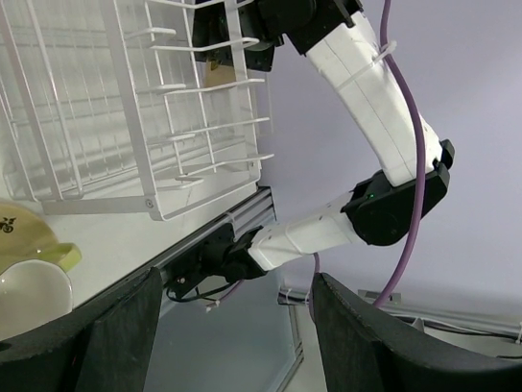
Is the cup @ (4,295) located on the left relative to the gripper in this image? yep
Give the along-axis distance from the fingertip plane to the cup @ (4,295). Use mm. No need to be exact. roughly 123mm
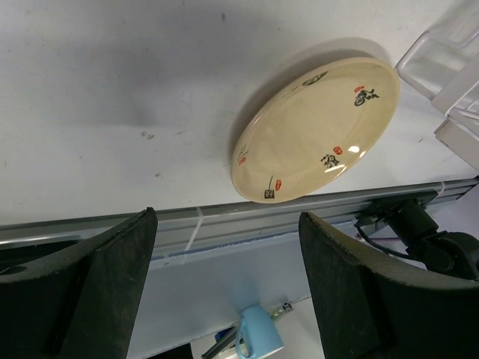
Is the dish rack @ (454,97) located on the left relative to the gripper in this image? nope
Give the along-axis distance from the fingertip plane to the dish rack. Use mm. No need to be exact. roughly 90mm
